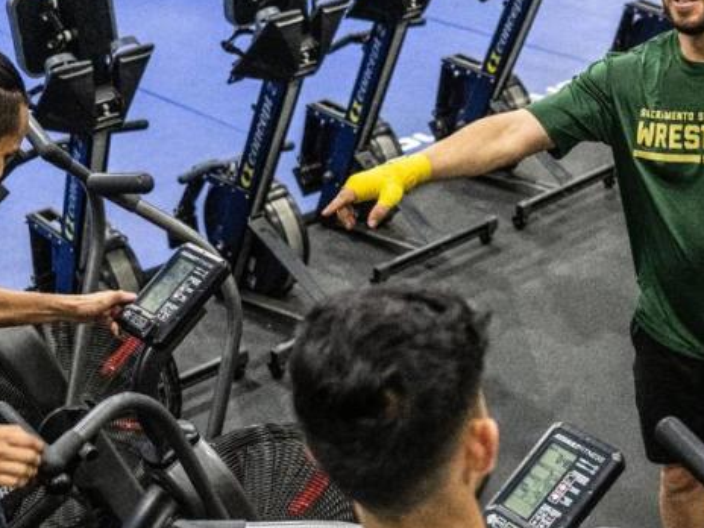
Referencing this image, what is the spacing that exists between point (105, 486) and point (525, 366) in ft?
6.14

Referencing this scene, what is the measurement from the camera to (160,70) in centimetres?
698

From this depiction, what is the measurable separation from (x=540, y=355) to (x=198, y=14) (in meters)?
4.01

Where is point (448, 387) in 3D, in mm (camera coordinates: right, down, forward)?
(94, 120, 1272)

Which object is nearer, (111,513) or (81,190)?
(111,513)

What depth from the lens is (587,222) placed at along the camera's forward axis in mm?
5533

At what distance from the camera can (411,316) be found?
4.23 ft

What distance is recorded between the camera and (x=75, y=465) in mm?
2299

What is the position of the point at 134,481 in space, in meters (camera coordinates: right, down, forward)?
(-0.52, 0.52, 3.10)

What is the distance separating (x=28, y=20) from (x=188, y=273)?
1358 mm

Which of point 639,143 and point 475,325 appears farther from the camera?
point 639,143

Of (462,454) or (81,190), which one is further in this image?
(81,190)

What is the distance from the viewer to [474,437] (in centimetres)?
131

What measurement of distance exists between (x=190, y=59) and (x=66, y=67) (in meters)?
3.12

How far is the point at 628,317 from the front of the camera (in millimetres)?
4772

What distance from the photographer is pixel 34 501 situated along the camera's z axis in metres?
3.40

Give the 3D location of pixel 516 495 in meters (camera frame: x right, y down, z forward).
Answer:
(0.28, 0.39, 2.21)

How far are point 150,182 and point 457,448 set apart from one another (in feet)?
6.59

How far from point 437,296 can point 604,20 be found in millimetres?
6720

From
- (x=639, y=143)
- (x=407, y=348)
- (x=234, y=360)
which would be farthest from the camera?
(x=234, y=360)

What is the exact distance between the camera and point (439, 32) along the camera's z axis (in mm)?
7491

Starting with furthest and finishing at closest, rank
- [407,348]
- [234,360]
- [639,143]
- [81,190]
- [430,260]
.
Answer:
[430,260], [81,190], [234,360], [639,143], [407,348]

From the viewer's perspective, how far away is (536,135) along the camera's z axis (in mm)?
2861
